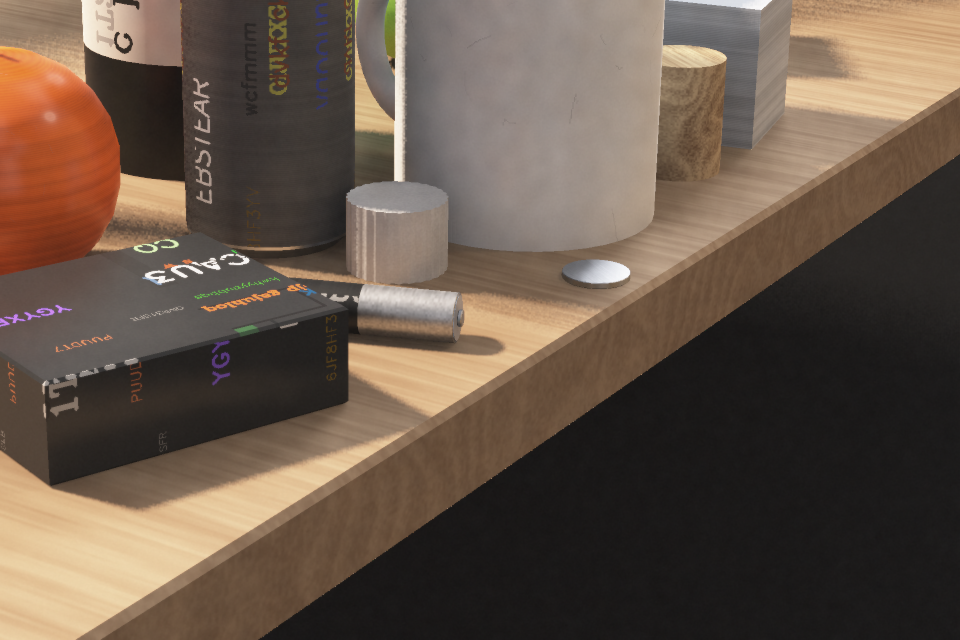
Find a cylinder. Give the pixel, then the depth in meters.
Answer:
(690,113), 0.767 meters

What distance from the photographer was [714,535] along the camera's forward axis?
4.407ft

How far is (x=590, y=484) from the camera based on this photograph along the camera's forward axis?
4.527ft

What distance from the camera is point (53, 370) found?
0.54 meters

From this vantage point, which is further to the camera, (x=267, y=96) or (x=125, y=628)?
(x=267, y=96)

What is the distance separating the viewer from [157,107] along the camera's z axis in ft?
2.48

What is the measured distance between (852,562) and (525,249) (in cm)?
64.7

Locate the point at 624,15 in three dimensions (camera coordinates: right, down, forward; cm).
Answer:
(4.4, -9.3, 68.9)

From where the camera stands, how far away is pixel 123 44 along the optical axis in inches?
29.64

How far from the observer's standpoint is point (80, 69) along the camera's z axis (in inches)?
35.21

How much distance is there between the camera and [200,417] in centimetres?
56.3

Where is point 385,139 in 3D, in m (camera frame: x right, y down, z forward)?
(-0.034, -0.065, 0.815)

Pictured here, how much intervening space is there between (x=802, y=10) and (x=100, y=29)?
0.38m

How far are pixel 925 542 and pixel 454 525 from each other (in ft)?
1.05

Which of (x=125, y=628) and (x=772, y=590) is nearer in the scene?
(x=125, y=628)

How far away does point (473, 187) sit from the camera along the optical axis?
0.70 meters

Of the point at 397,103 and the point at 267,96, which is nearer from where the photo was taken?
the point at 267,96

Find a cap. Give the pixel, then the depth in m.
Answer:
(397, 232), 0.670 m

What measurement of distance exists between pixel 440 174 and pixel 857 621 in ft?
2.24
